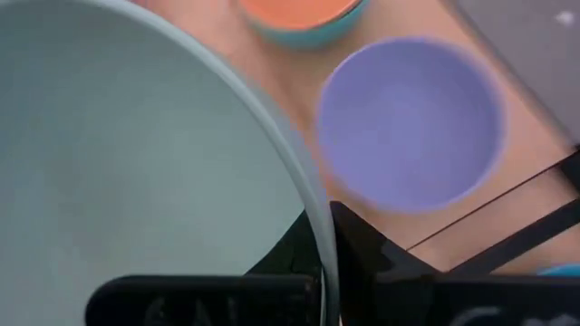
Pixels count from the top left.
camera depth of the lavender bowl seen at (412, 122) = 0.288 m
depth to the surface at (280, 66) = 0.348 m
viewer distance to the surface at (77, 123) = 0.121 m
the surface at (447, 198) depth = 0.227 m
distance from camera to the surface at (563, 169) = 0.287 m
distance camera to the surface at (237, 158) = 0.110 m
